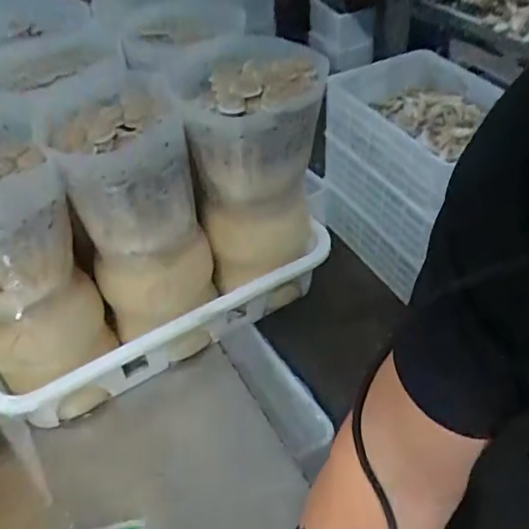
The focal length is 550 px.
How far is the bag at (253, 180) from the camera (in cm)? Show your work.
Edge pixels: (234, 36), (275, 269)
True size: about 28.0 cm
Size in the image = sqrt((275 - 234)^2 + (269 - 36)^2) = 237 px
Distance = focal length * true size / size in the image = 550 * 28.0 / 237 = 65.0 cm
